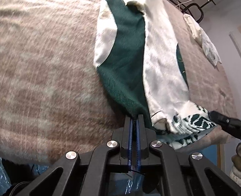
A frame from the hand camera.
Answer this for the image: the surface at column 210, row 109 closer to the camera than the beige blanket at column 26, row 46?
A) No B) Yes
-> A)
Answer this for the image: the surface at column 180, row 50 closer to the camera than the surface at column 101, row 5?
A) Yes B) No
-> B)
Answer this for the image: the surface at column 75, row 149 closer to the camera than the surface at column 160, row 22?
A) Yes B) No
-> A)
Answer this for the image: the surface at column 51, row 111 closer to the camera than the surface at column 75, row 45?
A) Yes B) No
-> A)
